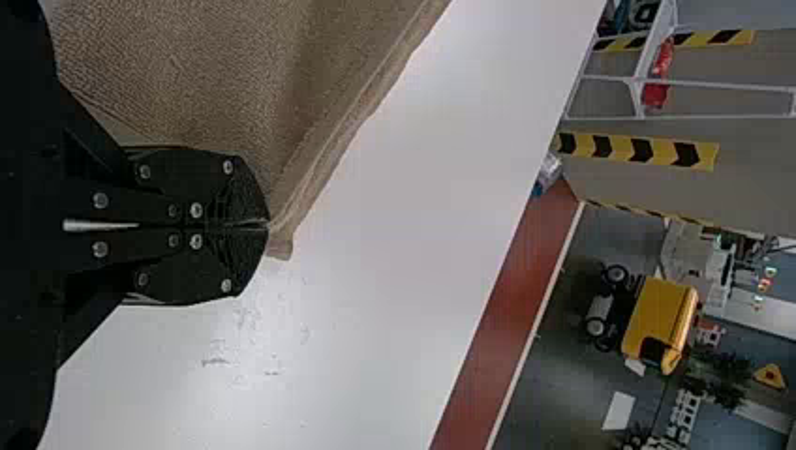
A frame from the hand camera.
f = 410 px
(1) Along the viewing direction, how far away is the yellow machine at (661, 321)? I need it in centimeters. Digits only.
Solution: 337.3
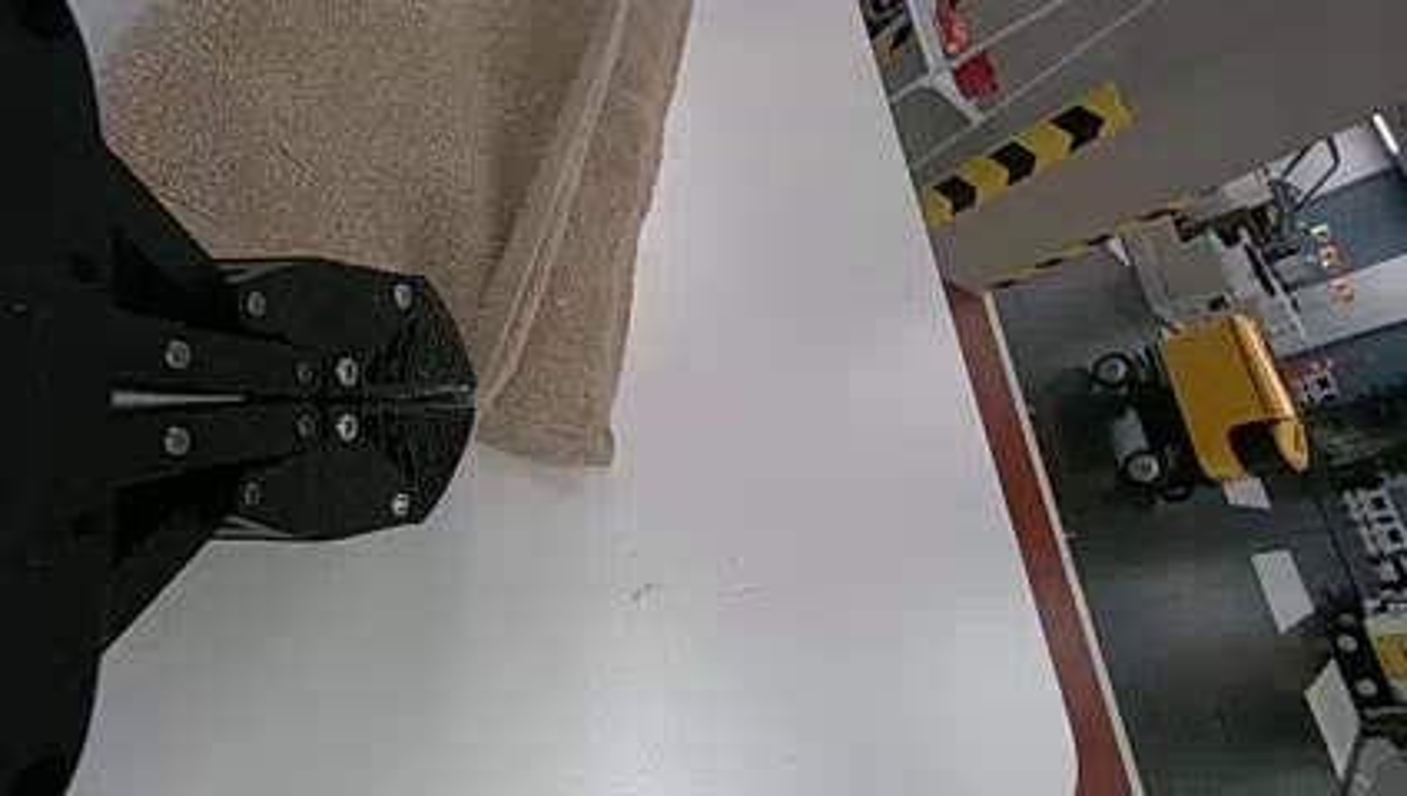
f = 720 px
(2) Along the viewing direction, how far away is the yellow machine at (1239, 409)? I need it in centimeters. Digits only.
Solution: 329.5
